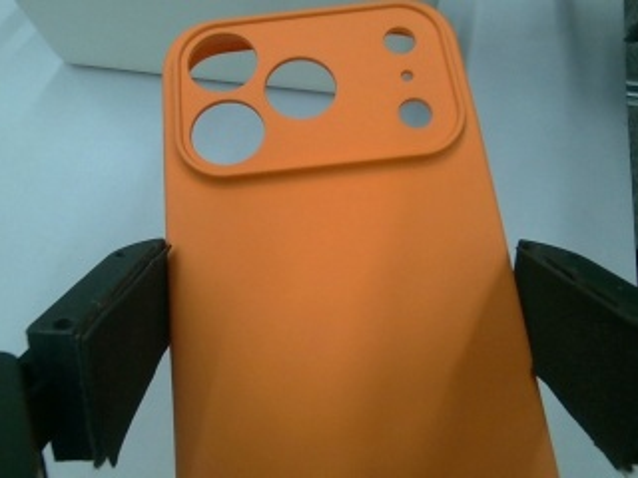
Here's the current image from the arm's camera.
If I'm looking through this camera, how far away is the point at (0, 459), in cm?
roughly 4.2 cm

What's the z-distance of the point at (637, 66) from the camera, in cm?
roughly 105.5 cm

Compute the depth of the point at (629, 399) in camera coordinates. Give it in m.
roughly 0.061 m

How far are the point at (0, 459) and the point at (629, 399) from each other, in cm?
roughly 7.7 cm

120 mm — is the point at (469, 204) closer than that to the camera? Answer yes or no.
yes

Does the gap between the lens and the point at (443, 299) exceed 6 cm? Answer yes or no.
yes

